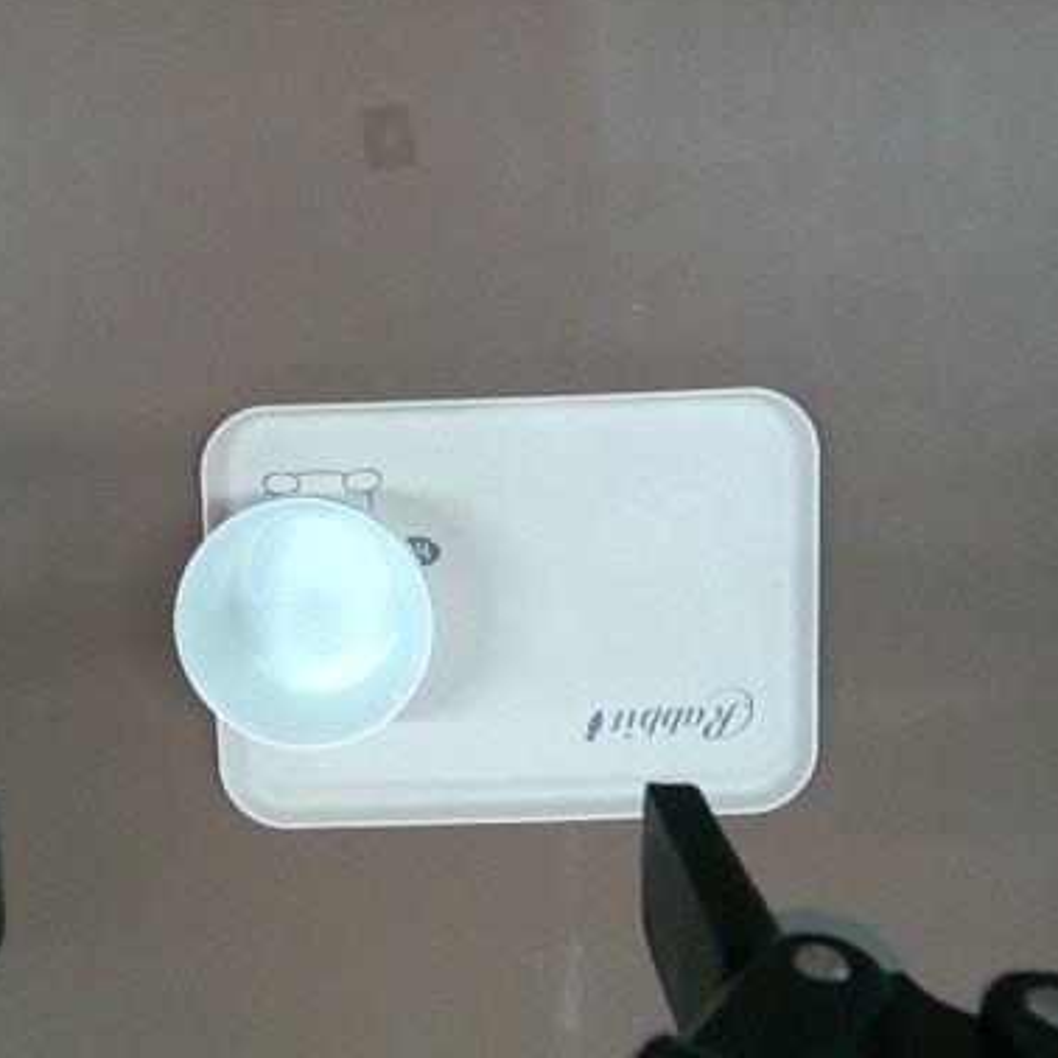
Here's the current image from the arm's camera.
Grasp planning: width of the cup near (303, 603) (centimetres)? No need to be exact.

approx. 12 centimetres

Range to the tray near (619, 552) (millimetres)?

approx. 548 millimetres

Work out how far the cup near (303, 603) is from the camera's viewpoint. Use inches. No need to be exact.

approx. 21 inches

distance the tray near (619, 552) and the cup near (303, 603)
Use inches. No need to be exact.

approx. 6 inches

